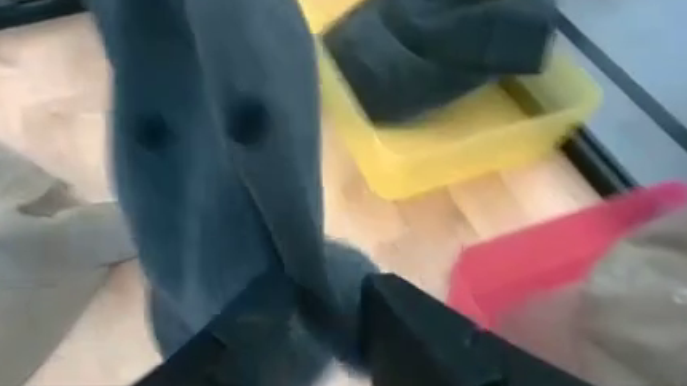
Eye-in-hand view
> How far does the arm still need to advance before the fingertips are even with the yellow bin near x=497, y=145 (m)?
Approx. 0.289 m
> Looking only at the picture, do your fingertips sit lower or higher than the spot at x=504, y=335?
Higher
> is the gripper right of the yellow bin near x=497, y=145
No
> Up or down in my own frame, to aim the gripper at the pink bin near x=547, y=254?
Down
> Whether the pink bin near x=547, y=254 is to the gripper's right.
Yes
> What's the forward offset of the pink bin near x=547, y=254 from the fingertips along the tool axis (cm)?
Approx. 22.9 cm
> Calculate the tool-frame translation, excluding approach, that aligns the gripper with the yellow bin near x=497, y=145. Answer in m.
0.159 m to the right and 0.048 m down
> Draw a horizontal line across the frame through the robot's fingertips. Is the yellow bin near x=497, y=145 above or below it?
Above
